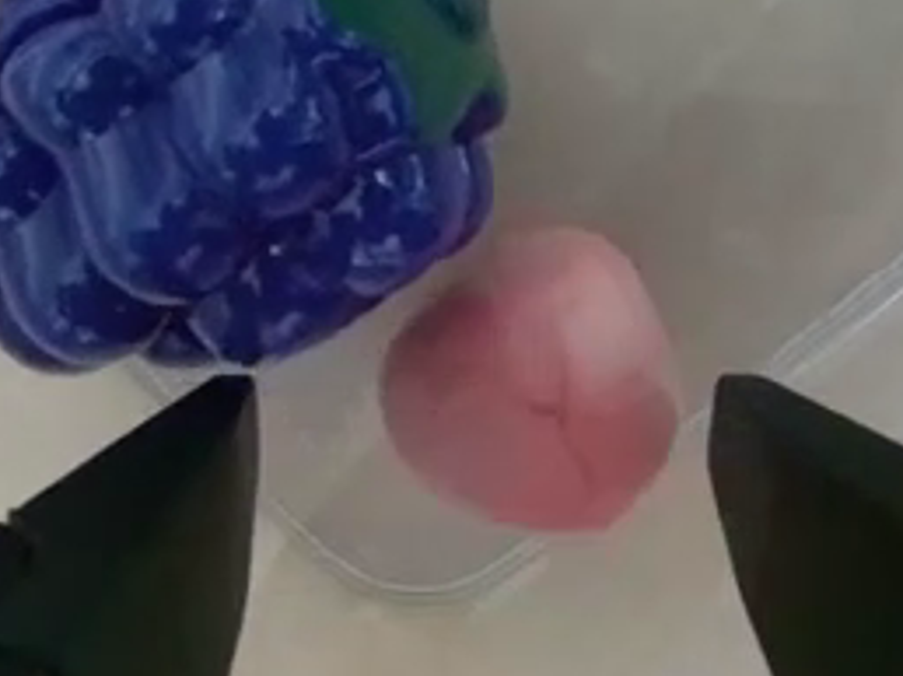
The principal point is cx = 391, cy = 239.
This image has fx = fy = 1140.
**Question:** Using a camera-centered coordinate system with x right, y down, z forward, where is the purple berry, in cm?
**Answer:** (-1.5, -1.2, 9.0)

